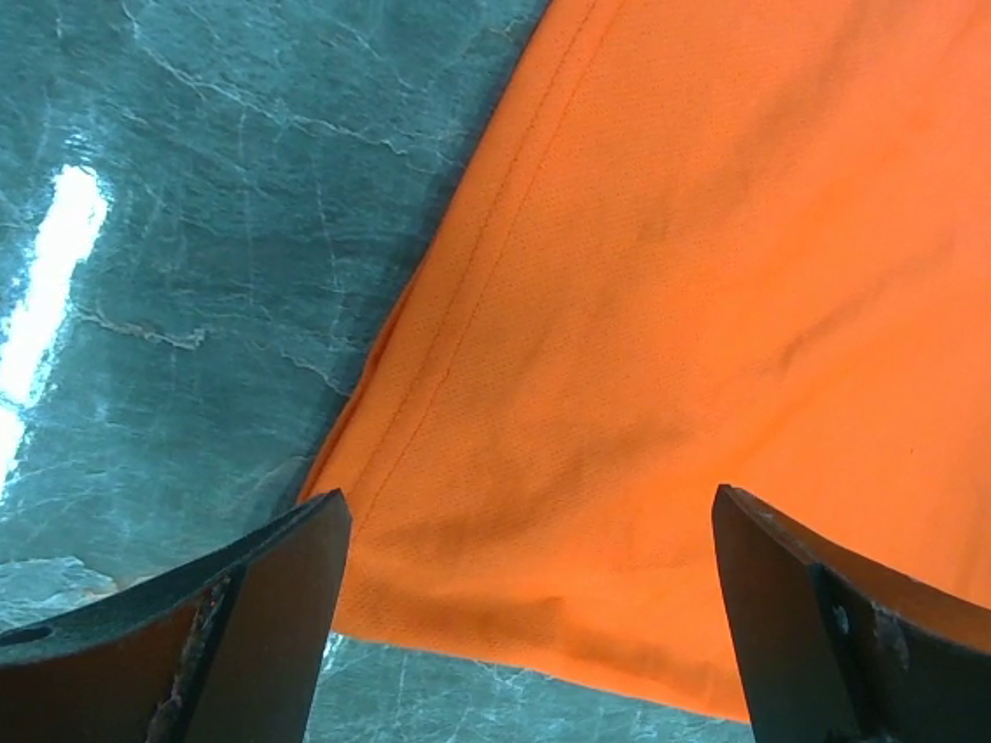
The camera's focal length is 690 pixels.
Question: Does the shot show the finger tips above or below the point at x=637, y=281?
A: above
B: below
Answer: B

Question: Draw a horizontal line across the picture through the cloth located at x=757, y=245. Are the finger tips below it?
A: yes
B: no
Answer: A

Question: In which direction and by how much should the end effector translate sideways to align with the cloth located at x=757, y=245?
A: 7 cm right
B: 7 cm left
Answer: A

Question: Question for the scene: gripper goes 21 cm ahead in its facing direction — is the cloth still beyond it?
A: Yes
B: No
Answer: B

